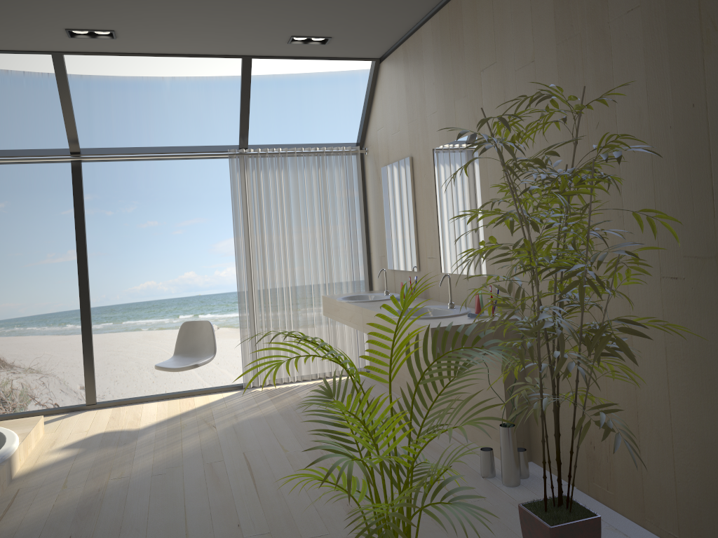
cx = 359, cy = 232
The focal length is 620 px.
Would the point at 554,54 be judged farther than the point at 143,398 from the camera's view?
No

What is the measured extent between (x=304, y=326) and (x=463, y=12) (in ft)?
9.85

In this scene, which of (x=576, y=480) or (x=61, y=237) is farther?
(x=61, y=237)

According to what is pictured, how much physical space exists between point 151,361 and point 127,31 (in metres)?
12.1

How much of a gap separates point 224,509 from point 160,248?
42.1 feet

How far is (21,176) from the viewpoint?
13909mm

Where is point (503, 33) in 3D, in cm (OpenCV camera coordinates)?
(78, -107, 335)

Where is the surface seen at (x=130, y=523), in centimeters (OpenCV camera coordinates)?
(-107, 136, 290)

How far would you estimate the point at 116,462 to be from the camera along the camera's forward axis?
3758mm

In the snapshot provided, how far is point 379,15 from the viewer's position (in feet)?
13.7

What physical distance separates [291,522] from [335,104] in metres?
13.7

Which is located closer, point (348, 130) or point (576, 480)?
point (576, 480)

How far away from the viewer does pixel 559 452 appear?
7.08ft

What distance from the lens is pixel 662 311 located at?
93.4 inches

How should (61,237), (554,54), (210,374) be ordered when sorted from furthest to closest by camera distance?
(210,374)
(61,237)
(554,54)

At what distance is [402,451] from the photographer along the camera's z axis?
362 cm

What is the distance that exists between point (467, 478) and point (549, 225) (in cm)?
170

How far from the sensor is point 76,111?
14.5m

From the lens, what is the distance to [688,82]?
2190 mm

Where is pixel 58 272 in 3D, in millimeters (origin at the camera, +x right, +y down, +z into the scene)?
(-6881, 941, 14214)

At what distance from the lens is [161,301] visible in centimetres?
1506

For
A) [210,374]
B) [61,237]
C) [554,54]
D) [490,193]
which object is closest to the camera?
[554,54]

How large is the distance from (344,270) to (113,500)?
9.50 feet
